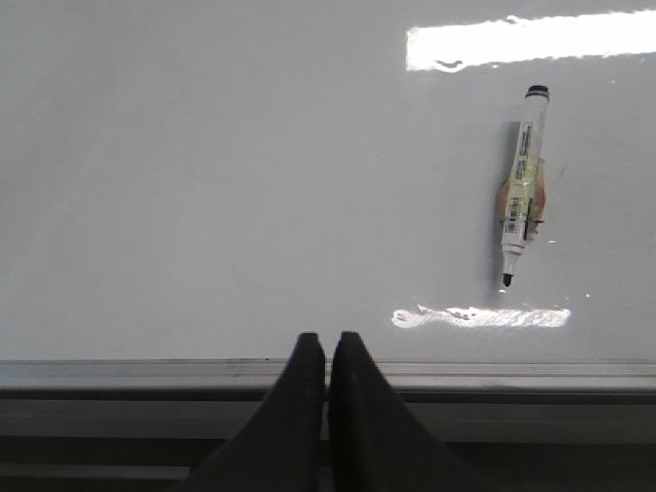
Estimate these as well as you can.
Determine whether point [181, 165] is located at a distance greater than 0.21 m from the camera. yes
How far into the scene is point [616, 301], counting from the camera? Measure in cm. 32.7 cm
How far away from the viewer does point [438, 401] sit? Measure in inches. 12.7 in
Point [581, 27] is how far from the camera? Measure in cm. 37.4 cm
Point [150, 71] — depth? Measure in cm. 39.1 cm
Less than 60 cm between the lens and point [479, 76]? yes
